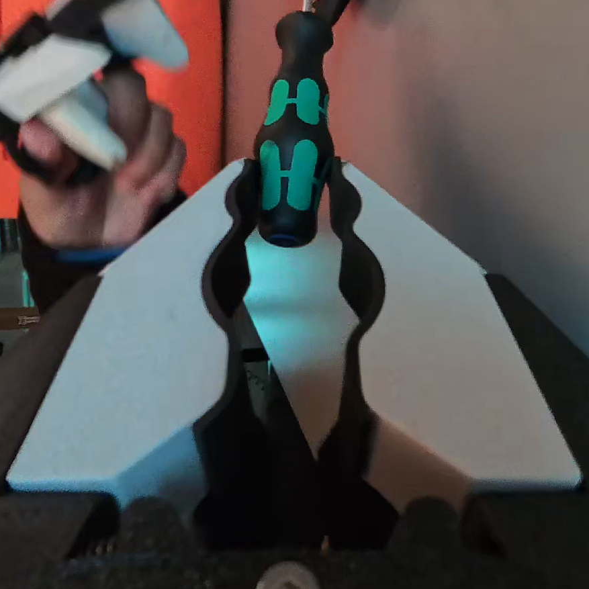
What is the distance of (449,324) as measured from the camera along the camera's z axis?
0.280 feet

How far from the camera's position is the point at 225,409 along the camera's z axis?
0.244 feet

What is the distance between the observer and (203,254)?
0.326 feet

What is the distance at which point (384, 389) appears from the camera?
0.251ft

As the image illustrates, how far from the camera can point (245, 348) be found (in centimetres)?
60.1

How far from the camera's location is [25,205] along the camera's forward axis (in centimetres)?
30.8

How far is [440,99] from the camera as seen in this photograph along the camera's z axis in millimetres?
148
